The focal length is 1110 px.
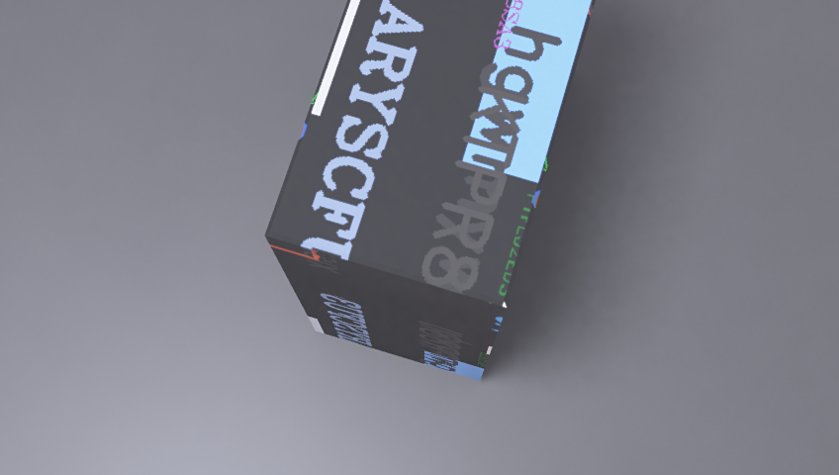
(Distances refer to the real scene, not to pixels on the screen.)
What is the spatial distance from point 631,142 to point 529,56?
10.4cm

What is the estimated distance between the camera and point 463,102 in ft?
0.651

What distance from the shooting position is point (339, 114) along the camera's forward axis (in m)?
0.198

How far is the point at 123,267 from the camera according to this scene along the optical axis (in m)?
0.289

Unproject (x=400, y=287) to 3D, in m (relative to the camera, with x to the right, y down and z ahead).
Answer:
(-0.003, 0.009, 0.201)

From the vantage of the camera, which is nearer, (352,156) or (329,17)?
(352,156)

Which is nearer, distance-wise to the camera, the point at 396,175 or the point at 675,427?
the point at 396,175

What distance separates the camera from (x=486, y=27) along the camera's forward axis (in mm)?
202

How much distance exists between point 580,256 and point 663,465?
56mm

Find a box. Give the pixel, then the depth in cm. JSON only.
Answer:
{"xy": [424, 170], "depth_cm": 19.5}

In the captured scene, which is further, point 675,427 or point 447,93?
point 675,427

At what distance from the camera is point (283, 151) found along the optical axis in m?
0.297

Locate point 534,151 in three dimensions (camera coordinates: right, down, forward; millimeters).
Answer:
(20, -15, 196)

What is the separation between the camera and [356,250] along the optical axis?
0.192 meters

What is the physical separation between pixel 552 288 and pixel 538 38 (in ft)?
0.327

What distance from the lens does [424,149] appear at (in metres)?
0.196

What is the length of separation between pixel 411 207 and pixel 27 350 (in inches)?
5.43

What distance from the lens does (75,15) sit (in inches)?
12.12
